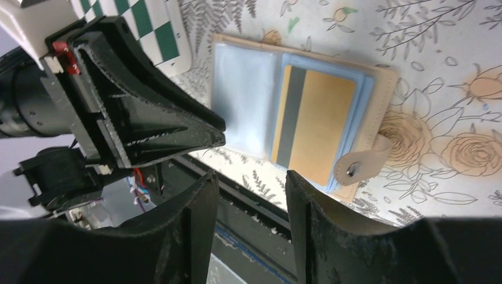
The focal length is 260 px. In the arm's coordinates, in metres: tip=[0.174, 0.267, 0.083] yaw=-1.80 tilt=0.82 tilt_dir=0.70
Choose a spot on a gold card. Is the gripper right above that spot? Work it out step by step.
Gold card: pixel (316, 93)
Going straight down, the gripper lands at: (311, 140)
Offset right in the image: about 0.001 m
Offset up in the image: about 0.037 m
Image right, in the arm's axes = (cos(yaw), sin(yaw)) = (cos(-1.80), sin(-1.80)) = (-0.227, -0.974)
Image up, in the arm's axes = (-sin(yaw), cos(yaw)) = (0.974, -0.227)
Move = offset right * image right + offset up * image up = 0.001 * (-0.227, -0.974) + 0.037 * (0.974, -0.227) = (0.036, -0.009) m
Target = tip + move = (0.174, 0.267) + (0.036, -0.009) = (0.210, 0.258) m
Length of the move = sqrt(0.036^2 + (-0.009)^2) = 0.037 m
Lined up (within 0.02 m)? 0.037 >= 0.02, so no
